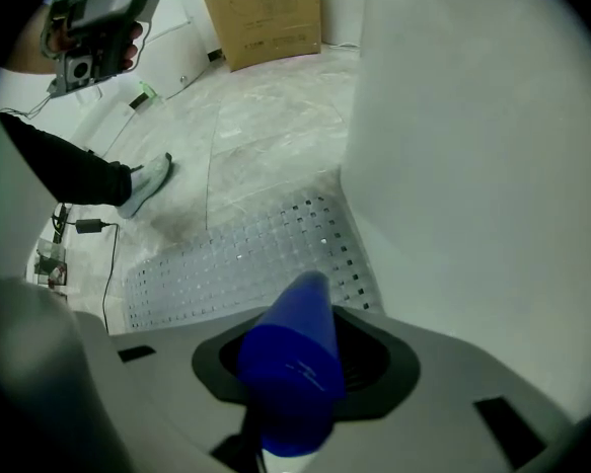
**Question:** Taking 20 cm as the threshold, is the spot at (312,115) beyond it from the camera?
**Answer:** yep

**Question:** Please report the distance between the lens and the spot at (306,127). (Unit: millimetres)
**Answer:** approximately 356 mm

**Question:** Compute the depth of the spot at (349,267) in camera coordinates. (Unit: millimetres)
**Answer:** approximately 256 mm

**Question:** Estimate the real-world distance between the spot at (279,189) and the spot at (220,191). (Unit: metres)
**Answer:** approximately 0.147 m

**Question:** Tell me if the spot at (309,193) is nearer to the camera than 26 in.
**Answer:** yep

